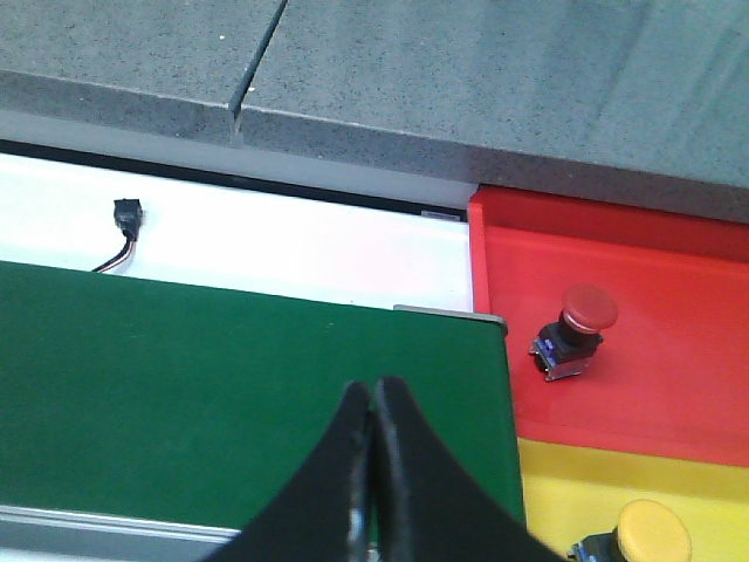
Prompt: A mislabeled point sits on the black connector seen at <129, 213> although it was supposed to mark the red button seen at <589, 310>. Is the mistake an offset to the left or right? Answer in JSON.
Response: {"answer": "left"}

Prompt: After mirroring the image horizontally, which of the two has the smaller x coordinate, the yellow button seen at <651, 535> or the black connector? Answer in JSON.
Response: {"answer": "the yellow button"}

